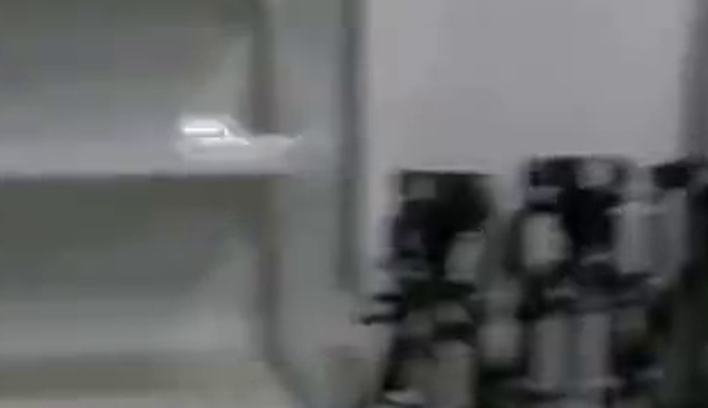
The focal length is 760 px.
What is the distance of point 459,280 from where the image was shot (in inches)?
46.78

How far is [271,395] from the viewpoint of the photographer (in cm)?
109.9

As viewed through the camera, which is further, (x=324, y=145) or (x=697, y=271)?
(x=697, y=271)

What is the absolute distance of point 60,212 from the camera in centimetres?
125.8

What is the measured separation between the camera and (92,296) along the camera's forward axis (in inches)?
50.28

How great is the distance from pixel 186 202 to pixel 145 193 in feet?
0.247

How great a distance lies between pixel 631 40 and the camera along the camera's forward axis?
184.6 centimetres

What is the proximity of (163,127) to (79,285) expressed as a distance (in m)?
0.319

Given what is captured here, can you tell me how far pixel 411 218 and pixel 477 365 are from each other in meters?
0.254

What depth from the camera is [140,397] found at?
1.057 meters

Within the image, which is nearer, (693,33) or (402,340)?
(402,340)

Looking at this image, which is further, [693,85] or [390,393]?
[693,85]

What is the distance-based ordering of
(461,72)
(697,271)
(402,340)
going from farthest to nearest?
(461,72), (697,271), (402,340)

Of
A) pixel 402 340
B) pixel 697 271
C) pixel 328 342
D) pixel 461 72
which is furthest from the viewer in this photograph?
pixel 461 72

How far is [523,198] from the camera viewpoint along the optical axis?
1.274 m

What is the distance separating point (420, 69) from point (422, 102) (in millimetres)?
66

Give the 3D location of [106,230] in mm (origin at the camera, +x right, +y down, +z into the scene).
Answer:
(-436, 45, 1285)

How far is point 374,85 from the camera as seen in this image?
1612 mm

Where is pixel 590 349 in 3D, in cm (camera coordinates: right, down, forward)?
(41.3, 26.3, 141.7)

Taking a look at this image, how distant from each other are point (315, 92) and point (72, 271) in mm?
562

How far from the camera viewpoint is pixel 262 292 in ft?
4.464

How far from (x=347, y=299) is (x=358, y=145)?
18.6 centimetres

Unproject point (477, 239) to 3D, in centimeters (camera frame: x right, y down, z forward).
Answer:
(17.5, 5.4, 115.3)
